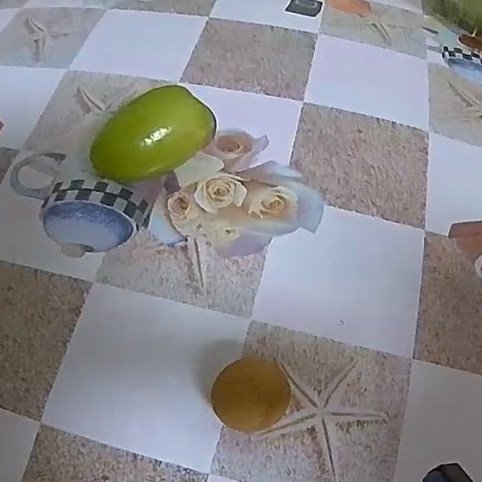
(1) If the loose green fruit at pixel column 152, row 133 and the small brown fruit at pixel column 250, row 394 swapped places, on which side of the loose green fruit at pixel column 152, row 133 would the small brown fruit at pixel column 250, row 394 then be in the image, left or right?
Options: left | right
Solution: left
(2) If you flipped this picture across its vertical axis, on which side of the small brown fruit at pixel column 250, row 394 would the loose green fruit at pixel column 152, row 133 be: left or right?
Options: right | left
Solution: right
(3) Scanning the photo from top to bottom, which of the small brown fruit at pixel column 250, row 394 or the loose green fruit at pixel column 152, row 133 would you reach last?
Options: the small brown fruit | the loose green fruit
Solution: the small brown fruit
